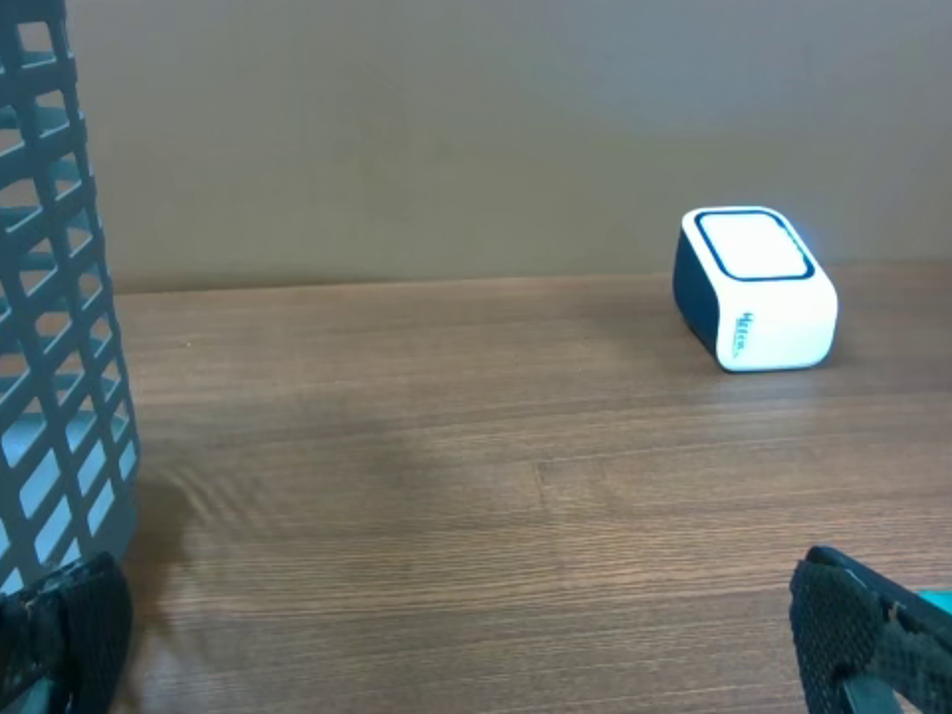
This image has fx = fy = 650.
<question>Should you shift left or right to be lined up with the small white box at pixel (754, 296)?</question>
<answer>Right</answer>
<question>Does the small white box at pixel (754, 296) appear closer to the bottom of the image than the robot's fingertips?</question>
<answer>No</answer>
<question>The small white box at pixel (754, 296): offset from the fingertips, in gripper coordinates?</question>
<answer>7.9 inches right, 3.4 inches down, 13.8 inches forward</answer>
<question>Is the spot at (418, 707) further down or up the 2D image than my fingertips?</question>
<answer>Down</answer>
